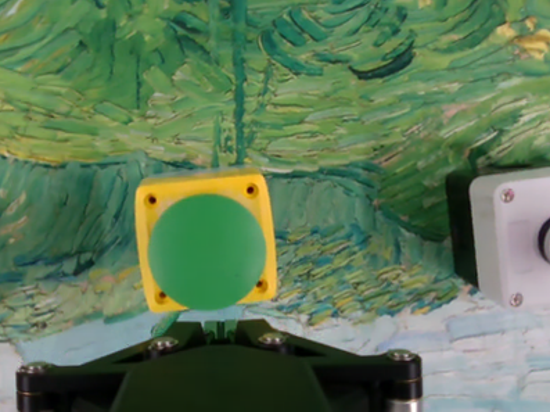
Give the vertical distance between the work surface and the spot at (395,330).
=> 0.0 cm
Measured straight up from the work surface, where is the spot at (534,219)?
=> 6.7 cm
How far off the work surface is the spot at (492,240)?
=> 6.1 cm
